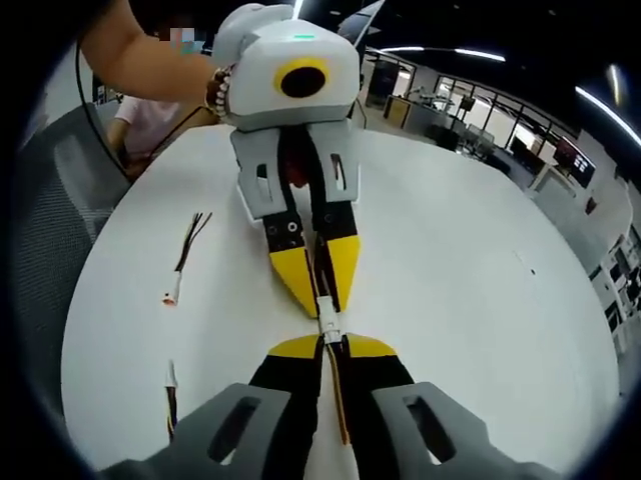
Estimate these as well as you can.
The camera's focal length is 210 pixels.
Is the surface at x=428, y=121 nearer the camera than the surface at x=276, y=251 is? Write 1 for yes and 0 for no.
0

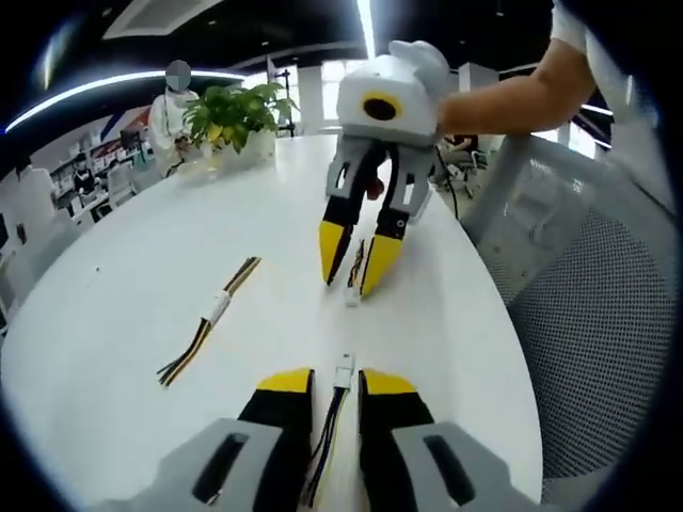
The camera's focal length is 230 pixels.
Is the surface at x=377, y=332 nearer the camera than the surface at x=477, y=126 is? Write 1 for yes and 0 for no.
1

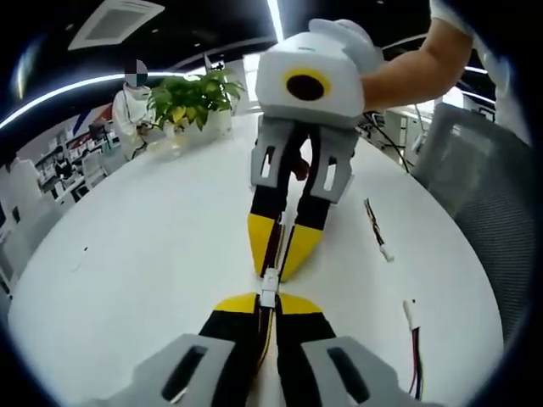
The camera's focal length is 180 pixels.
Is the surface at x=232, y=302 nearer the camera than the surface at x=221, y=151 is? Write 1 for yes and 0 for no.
1

